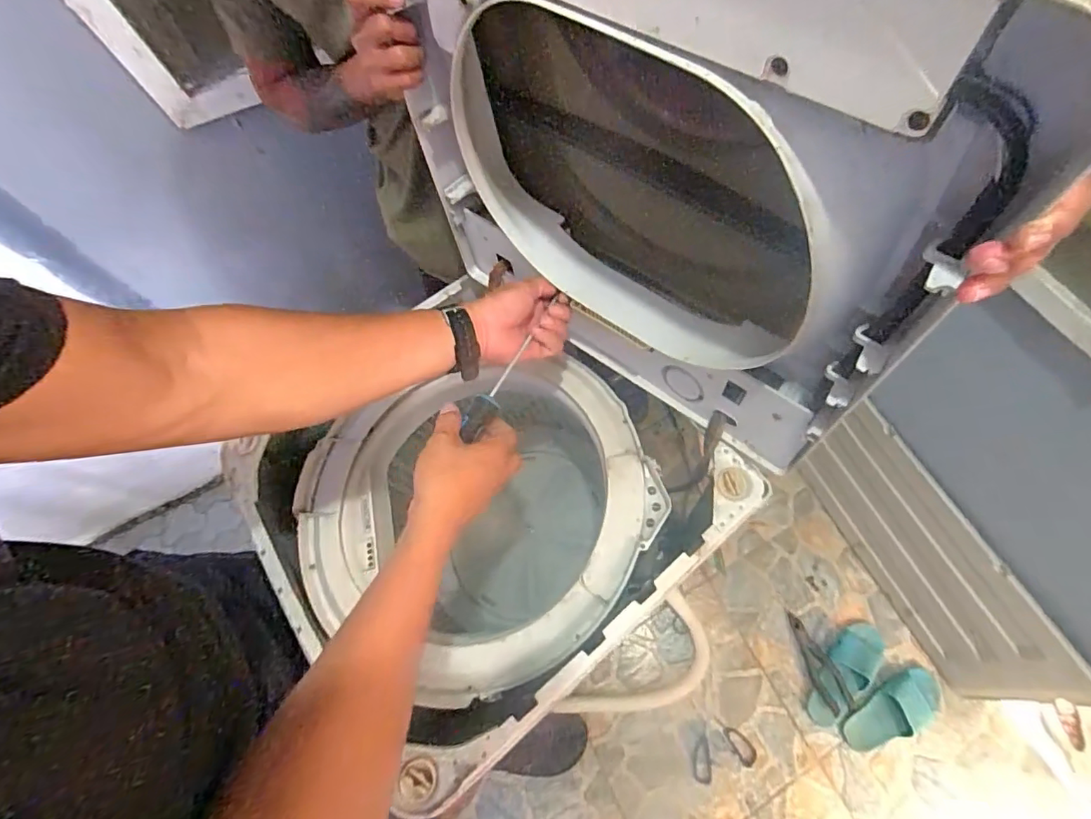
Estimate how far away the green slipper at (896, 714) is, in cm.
109.6
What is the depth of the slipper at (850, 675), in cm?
112.6
